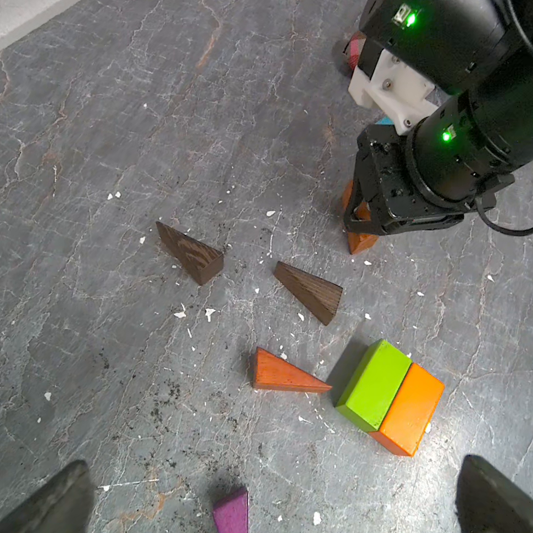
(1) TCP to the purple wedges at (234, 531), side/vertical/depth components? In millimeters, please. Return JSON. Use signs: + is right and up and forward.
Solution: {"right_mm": -26, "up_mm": -155, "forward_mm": 79}
